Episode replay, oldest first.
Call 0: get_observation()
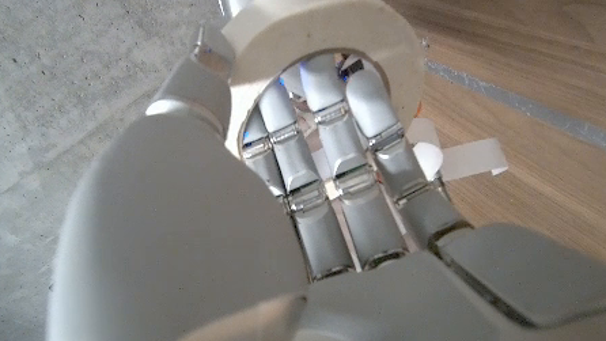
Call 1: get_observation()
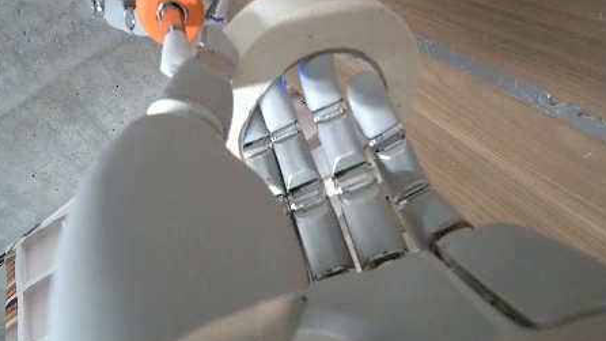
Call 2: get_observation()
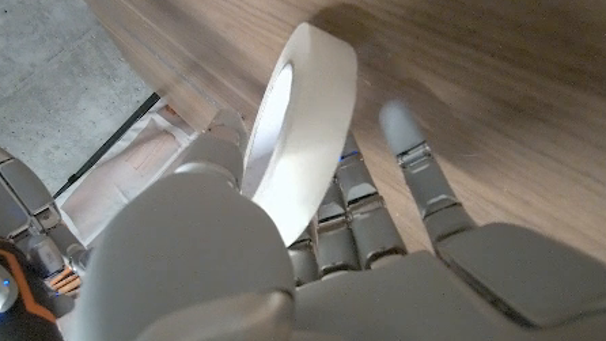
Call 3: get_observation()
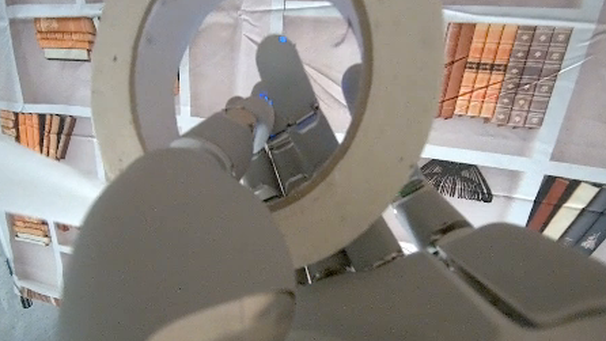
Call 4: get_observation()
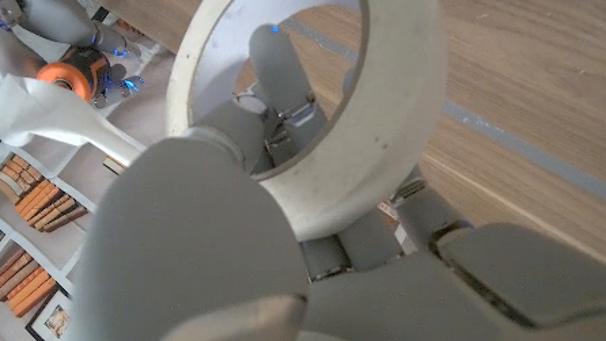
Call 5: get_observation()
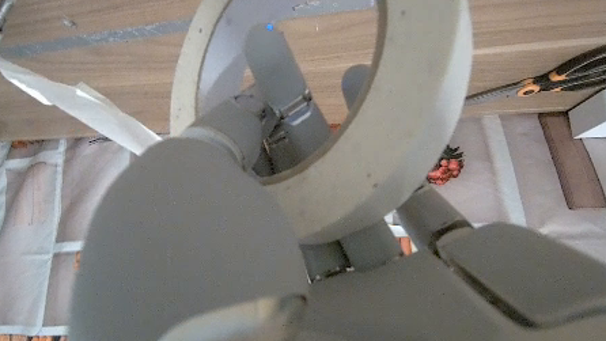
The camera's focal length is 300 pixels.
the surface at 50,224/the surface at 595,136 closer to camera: the surface at 595,136
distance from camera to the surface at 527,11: 353 millimetres
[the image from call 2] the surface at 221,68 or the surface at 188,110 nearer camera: the surface at 221,68
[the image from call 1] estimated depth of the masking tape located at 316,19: 116 millimetres
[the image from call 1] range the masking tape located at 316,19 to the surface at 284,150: 45 millimetres
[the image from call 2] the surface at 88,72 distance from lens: 807 millimetres
